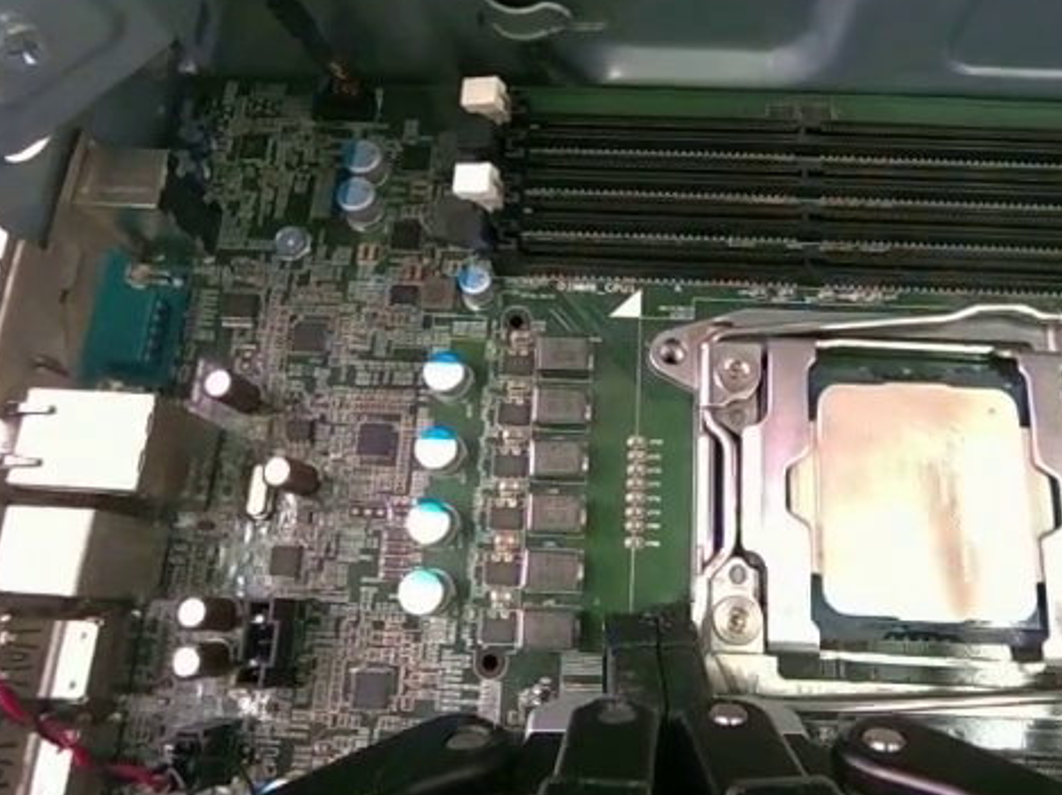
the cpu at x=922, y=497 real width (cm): 4.0
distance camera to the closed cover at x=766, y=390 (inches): 6.9
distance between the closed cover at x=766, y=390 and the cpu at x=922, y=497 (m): 0.035
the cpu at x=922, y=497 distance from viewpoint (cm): 16.6
